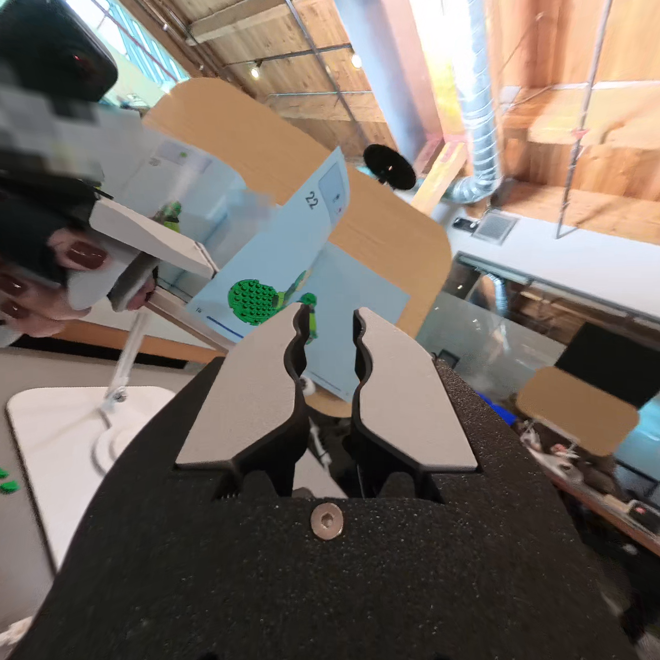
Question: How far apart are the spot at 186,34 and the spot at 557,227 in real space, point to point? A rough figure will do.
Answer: About 6.1 m apart.

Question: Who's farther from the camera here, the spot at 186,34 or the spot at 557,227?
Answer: It would be the spot at 186,34.

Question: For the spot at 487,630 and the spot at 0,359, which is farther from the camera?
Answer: That would be the spot at 0,359.

